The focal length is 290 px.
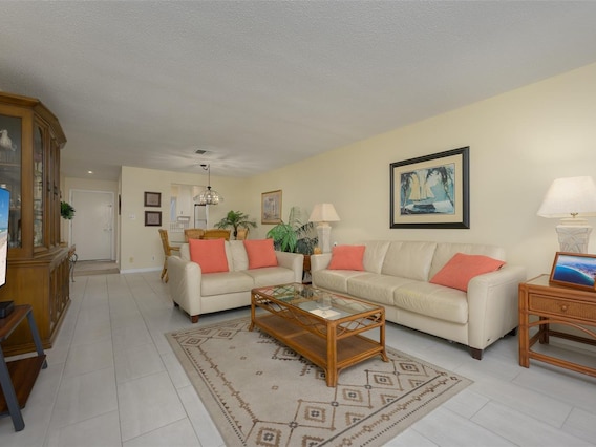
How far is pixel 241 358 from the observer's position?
2.24 metres

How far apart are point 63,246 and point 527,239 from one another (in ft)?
17.8

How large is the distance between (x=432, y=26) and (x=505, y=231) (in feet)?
6.76

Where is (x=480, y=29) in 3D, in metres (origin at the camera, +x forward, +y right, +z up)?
(1.87, 1.20, 1.28)

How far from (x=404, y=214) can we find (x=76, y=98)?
3.88 meters

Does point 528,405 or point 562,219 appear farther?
point 562,219

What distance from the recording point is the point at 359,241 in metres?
4.35

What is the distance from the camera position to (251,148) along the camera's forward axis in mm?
4771

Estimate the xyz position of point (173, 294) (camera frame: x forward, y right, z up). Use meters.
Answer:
(3.50, -1.51, -0.86)

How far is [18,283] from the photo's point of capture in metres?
2.36

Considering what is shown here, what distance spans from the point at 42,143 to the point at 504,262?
4.42 meters

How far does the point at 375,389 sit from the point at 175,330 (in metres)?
2.01

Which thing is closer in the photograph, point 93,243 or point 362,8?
point 362,8

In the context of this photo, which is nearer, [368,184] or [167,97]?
[167,97]

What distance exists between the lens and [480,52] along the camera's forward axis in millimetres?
2117

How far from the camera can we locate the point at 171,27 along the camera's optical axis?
187 cm

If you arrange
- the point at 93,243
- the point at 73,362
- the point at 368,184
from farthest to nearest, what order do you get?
the point at 93,243
the point at 368,184
the point at 73,362

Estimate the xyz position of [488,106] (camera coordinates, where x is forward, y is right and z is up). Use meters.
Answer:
(2.93, 1.98, 1.21)

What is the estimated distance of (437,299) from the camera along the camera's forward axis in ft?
7.85

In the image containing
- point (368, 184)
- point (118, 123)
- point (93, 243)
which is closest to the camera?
point (118, 123)

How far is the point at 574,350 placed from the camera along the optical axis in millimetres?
2318

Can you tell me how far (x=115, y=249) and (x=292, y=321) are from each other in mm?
7333

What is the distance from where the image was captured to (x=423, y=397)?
1.72 m
